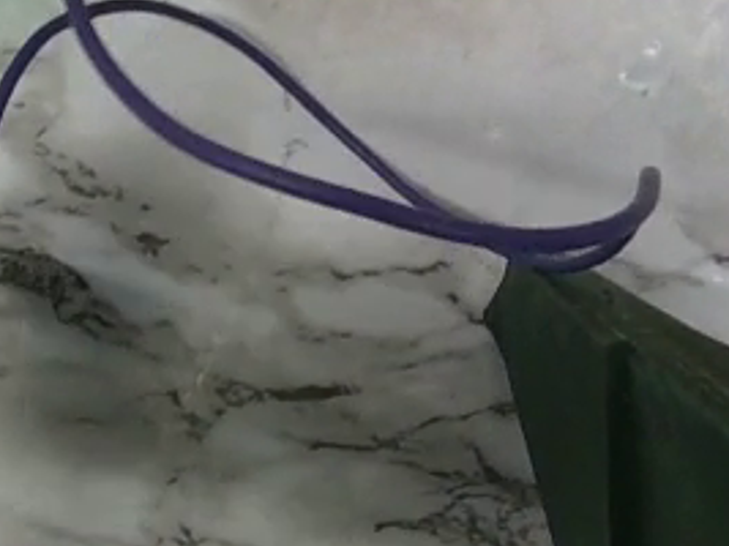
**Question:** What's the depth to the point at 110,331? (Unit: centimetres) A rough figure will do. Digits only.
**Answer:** 16

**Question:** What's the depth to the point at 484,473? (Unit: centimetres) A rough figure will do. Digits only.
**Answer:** 16

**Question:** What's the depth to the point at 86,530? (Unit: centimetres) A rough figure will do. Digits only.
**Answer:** 17

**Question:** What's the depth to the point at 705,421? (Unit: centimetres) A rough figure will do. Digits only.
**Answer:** 9

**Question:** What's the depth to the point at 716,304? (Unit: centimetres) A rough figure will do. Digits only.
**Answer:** 16

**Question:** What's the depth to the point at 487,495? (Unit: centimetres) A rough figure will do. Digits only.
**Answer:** 17

